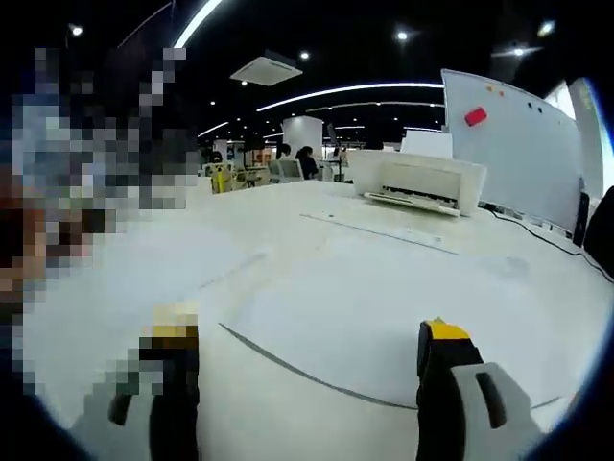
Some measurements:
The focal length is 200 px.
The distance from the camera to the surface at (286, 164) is 3.176 metres.
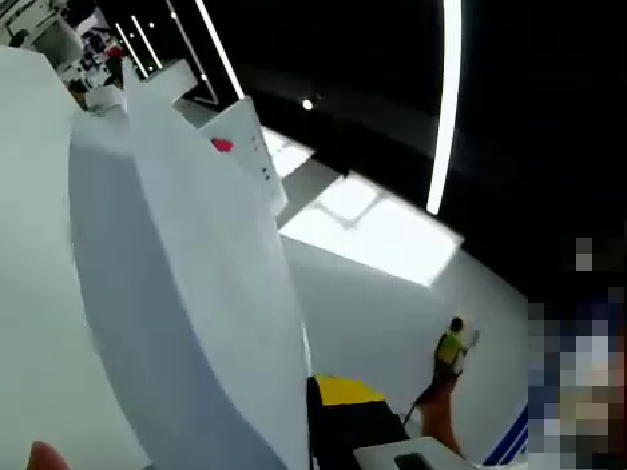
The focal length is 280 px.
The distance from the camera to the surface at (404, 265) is 2.995 metres.
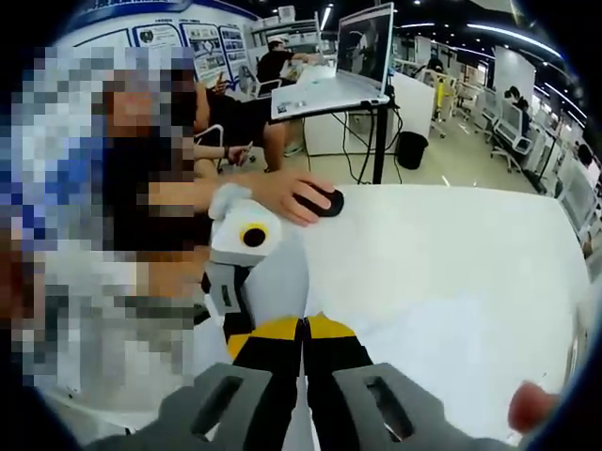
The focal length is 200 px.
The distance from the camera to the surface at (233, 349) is 0.130 metres.
